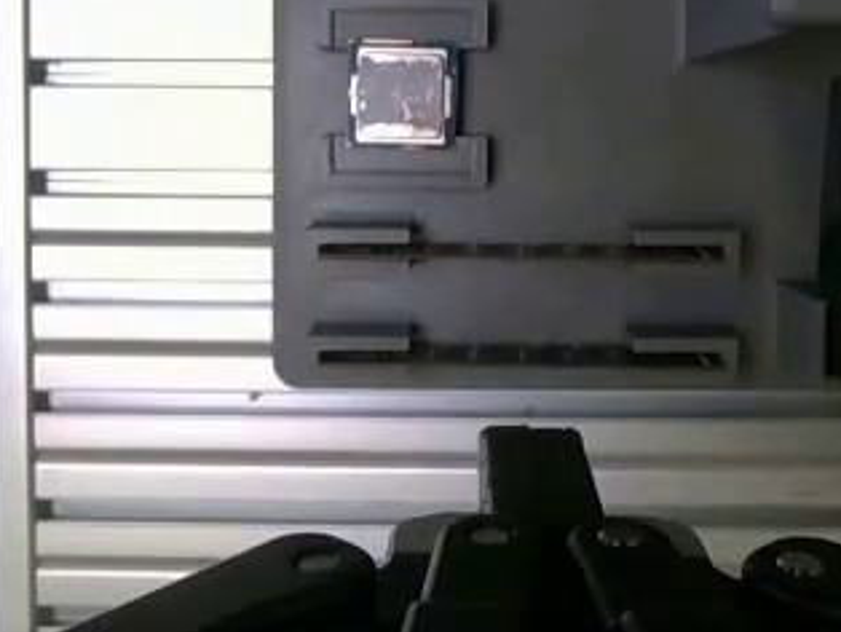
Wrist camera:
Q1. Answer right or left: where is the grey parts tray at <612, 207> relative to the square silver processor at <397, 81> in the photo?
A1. Right

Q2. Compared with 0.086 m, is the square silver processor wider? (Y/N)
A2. N

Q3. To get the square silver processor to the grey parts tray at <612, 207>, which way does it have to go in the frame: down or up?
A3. Down

